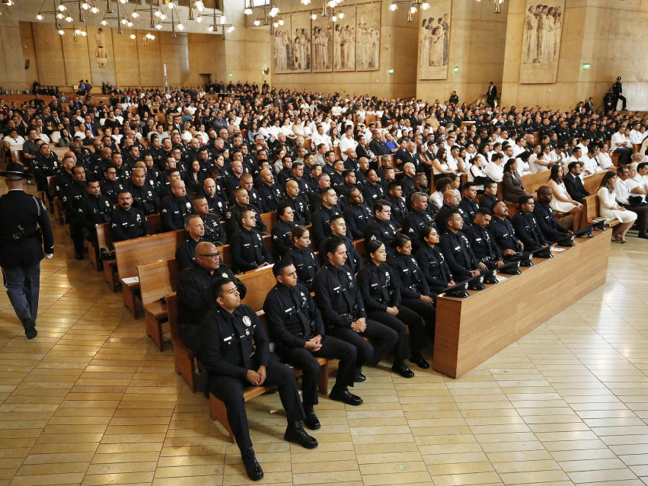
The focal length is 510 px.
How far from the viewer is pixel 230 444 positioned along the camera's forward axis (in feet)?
11.6

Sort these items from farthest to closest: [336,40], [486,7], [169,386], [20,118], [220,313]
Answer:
1. [336,40]
2. [486,7]
3. [20,118]
4. [169,386]
5. [220,313]

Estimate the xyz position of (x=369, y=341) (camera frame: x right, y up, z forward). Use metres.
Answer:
(0.40, -0.87, 4.51)

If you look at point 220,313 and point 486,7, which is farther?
point 486,7

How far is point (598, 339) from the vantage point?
5.17 m

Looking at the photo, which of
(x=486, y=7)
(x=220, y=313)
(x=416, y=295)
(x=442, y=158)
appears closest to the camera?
(x=220, y=313)

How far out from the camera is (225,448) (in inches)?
138

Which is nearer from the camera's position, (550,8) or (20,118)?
(20,118)

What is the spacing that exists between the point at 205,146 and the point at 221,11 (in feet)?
83.6

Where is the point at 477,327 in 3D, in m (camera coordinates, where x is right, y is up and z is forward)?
(1.37, -0.75, 4.52)

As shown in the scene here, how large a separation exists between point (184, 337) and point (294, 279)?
988 millimetres

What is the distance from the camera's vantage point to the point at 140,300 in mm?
5684

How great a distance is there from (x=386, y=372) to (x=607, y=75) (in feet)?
67.6

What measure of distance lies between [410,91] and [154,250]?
76.6 ft

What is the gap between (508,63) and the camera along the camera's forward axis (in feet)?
71.9

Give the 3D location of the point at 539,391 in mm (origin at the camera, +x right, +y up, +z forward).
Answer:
(1799, -1243, 4242)

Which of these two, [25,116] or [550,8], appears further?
[550,8]

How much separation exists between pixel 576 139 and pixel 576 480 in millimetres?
11892

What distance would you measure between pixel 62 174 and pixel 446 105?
694 inches

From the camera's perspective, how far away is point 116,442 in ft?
11.5

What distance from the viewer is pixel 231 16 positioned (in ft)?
108

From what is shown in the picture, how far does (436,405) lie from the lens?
4.05 metres

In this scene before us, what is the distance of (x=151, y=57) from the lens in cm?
3575
